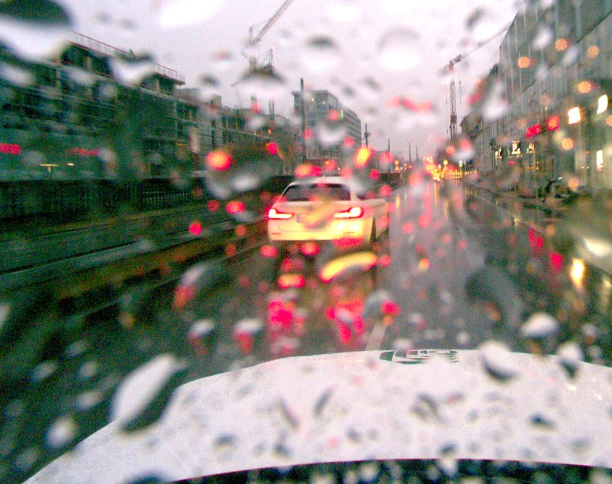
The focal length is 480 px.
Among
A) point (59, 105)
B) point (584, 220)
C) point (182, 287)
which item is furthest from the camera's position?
point (59, 105)

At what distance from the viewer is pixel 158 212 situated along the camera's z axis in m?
7.83

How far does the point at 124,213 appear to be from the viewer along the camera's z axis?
7104 millimetres

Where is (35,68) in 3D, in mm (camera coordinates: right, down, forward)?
(-31642, -21046, 63576)

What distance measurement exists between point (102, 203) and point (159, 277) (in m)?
1.33

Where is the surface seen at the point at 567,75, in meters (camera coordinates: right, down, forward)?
(9.16, -5.70, 14.74)

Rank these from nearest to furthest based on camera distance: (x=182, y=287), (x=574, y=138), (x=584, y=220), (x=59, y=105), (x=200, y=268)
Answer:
(x=182, y=287) < (x=200, y=268) < (x=584, y=220) < (x=574, y=138) < (x=59, y=105)

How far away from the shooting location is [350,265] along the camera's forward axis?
7554 millimetres

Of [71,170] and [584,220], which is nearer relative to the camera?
[584,220]

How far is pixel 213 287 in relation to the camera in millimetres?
7759

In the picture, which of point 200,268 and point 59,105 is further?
point 59,105

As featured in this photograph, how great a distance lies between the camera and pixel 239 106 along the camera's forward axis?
28.1 meters

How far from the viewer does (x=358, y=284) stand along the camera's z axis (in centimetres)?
747

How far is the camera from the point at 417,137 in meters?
61.0

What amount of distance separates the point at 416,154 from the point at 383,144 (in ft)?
15.2

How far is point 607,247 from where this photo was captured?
850 centimetres

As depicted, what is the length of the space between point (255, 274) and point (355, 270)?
60.2 inches

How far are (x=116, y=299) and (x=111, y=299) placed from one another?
51mm

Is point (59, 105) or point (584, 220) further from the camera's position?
point (59, 105)

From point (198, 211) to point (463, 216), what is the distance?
6594 cm

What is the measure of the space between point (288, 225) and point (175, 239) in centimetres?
183

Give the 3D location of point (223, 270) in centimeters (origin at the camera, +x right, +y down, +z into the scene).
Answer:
(-115, 39, 772)

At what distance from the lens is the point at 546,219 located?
44.7ft
